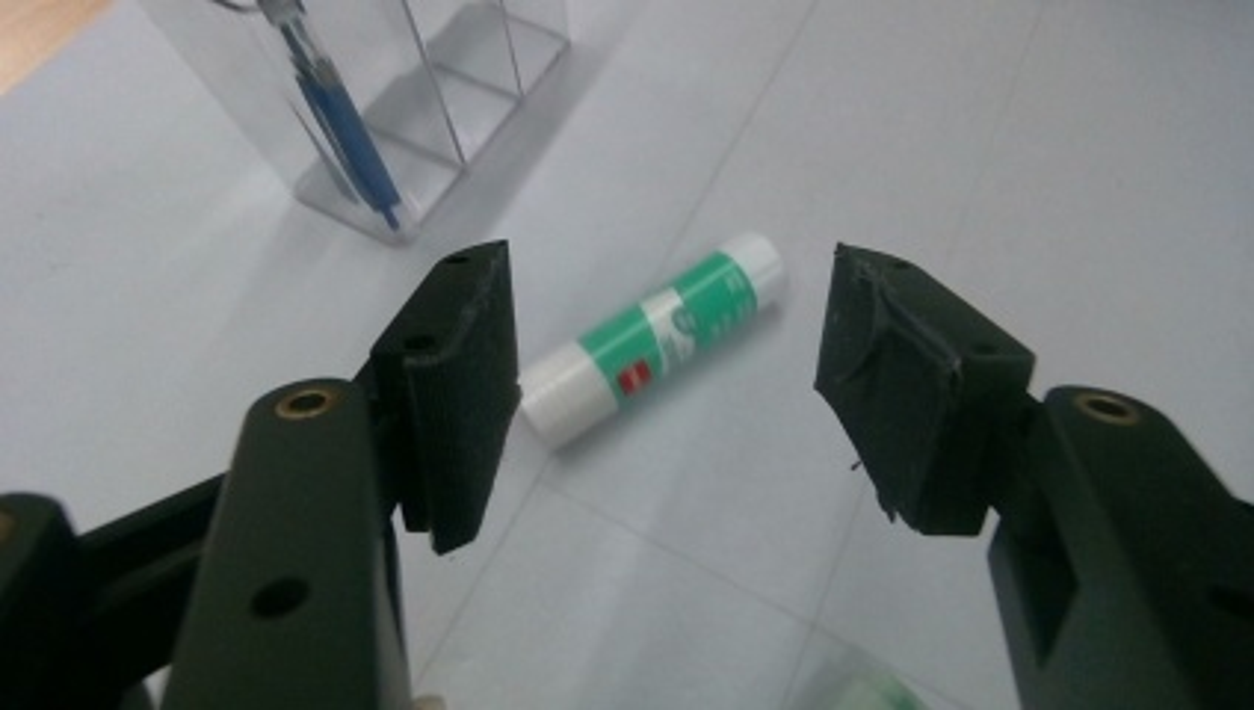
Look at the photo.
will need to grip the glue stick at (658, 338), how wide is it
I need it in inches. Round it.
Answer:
1 inch
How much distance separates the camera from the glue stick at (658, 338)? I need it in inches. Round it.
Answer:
8 inches
